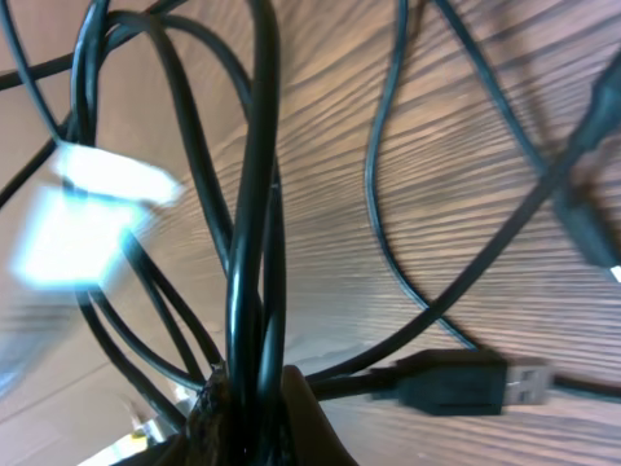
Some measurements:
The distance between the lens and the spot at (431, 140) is 0.18 m.
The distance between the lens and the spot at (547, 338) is 0.18 m.
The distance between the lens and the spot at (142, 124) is 0.41 m.
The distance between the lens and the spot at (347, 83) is 0.20 m.
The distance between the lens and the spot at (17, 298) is 0.76 m.
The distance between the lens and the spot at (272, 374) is 0.07 m.
